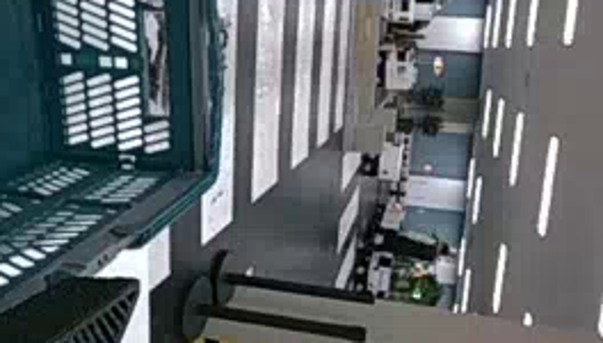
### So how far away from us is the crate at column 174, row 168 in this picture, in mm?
430 millimeters from the camera.

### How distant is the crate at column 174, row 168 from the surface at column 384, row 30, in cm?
I'd say 906.8 centimeters.

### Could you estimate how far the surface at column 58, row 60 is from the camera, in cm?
Maybe 42.7 centimeters.

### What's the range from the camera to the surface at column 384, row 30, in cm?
Roughly 895.4 centimeters.

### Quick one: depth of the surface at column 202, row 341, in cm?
262.6 centimeters, roughly.

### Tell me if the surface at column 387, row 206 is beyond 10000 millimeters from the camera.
yep

